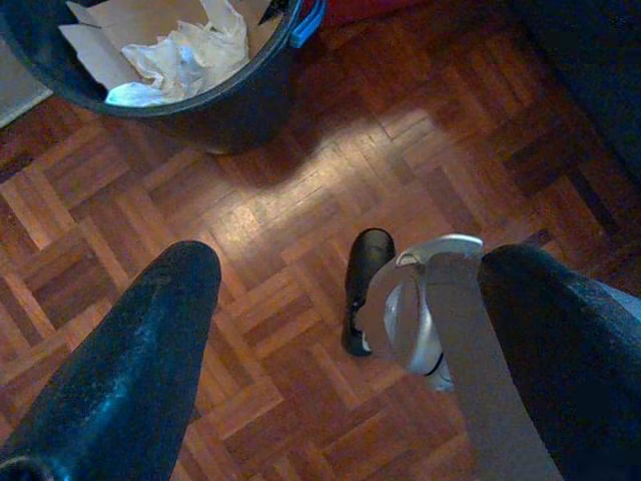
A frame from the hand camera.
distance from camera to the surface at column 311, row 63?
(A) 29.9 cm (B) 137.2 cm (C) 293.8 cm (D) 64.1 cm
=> (D)
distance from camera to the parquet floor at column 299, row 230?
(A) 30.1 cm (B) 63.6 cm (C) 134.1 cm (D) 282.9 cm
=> (B)
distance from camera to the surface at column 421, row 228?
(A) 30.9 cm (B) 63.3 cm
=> (B)
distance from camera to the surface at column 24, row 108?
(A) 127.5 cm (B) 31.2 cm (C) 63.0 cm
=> (C)
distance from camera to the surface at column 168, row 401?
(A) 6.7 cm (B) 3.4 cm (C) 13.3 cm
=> (A)
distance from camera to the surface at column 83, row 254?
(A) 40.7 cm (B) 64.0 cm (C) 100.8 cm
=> (B)
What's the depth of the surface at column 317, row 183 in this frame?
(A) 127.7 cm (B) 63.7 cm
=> (B)
